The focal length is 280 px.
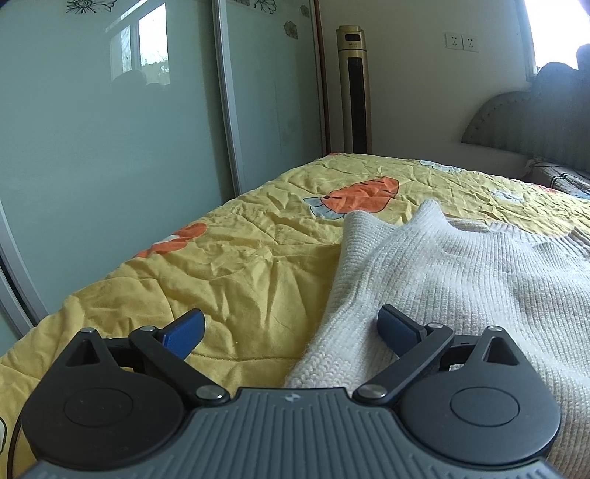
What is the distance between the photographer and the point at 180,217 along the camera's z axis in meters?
0.75

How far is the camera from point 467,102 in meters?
1.03

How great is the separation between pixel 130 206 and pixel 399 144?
125.7 cm

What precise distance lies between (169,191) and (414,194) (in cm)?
60.8

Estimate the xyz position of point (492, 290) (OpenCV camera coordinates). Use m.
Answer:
(0.139, 0.032, 0.153)

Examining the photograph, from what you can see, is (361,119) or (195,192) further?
(361,119)

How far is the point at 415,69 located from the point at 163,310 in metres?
1.48

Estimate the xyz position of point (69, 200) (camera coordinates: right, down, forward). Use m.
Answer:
(-0.472, -0.093, 0.439)

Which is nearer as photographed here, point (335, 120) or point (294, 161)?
point (294, 161)

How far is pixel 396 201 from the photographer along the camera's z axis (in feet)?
1.18

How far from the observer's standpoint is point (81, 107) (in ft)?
1.33

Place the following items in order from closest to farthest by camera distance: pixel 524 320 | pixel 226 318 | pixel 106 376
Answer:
pixel 106 376, pixel 524 320, pixel 226 318

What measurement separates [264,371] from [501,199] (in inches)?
18.65

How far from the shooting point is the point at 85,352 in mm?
69

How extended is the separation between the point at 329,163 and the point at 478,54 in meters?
1.18

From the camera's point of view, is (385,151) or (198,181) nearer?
(198,181)

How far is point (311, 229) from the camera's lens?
0.987 ft

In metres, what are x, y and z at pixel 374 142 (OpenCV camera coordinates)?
(0.434, -0.537, 1.338)

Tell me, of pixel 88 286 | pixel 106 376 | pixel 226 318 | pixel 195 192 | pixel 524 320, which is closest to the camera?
pixel 106 376

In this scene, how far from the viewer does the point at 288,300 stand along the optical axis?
205mm

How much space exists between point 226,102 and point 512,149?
1.34 meters

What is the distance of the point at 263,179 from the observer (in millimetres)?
1025

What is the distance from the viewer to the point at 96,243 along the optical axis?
20.46 inches
